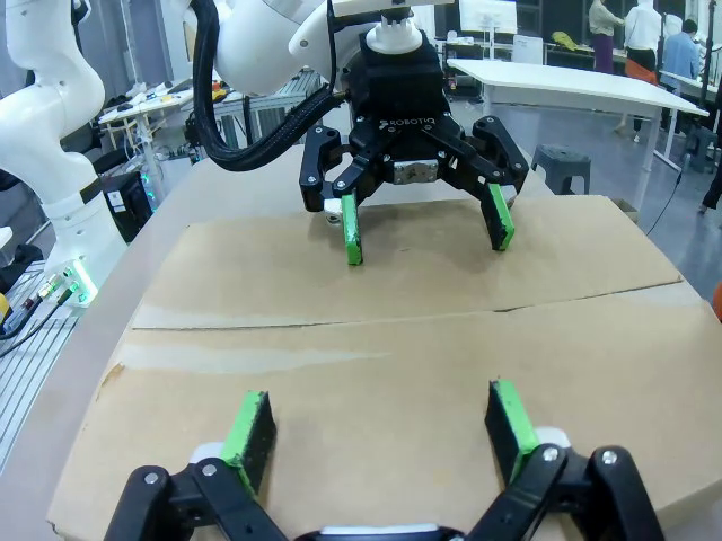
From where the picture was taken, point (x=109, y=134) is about 271.2 centimeters away.
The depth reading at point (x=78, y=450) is 13.6 centimeters.
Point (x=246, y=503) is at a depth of 8.1 centimeters.
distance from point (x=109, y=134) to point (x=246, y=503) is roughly 353.9 centimeters
